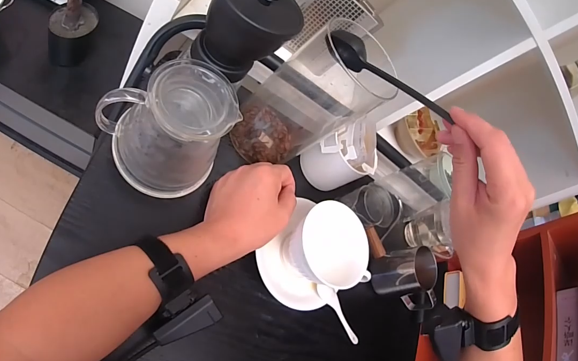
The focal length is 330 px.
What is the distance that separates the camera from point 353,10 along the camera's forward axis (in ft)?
1.42

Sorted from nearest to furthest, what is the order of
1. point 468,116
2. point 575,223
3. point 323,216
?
point 468,116, point 323,216, point 575,223

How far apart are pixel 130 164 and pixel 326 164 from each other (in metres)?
0.29

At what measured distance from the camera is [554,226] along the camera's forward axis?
524 millimetres

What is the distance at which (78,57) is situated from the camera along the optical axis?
0.66m

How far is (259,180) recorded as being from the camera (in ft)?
1.13

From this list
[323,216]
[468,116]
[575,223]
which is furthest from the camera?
[575,223]

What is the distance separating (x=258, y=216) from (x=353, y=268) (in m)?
0.13

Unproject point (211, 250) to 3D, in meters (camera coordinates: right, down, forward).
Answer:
(-0.071, 0.063, 0.290)

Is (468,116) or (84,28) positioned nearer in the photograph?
(468,116)

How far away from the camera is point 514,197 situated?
20.0cm

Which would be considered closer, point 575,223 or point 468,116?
point 468,116

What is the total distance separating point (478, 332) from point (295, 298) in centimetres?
21.7

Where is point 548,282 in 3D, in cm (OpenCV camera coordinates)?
(49.3, 18.0, 45.4)

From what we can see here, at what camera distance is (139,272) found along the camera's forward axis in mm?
244

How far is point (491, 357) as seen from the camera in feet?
0.82

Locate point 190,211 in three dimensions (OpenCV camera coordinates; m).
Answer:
(-0.110, 0.035, 0.358)

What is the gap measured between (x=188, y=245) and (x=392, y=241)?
41.7 cm

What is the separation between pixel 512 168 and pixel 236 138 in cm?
32.3

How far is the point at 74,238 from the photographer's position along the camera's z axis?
0.902ft

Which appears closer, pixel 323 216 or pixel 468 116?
pixel 468 116

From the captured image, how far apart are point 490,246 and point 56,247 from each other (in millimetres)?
393

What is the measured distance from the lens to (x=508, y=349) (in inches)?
9.66
